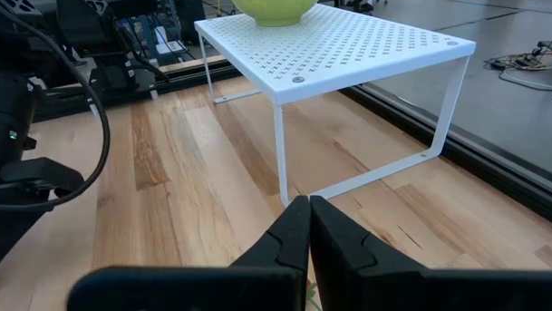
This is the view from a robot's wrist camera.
please estimate depth for the spot at pixel (234, 118)
Reply in plain English.
It's about 488 mm away.
Estimate the distance from the camera to the spot at pixel (424, 141). Reply in plain English.
Maybe 388 mm.
The spot at pixel (305, 110) is how far from the camera? Reply in plain English.
About 493 mm from the camera.
Do you think the spot at pixel (515, 82) or the spot at pixel (537, 29) is closer to the camera? Reply in plain English.
The spot at pixel (515, 82) is closer.
The spot at pixel (224, 177) is how far from the camera? Reply in plain English.
364 mm.
what depth is the spot at pixel (65, 103) at
Reply in plain English.
About 532 mm from the camera.
What's the as-the-crow-flies distance from the spot at pixel (305, 110) to the spot at pixel (515, 82)? Reply in plain English.
It's about 2988 mm.
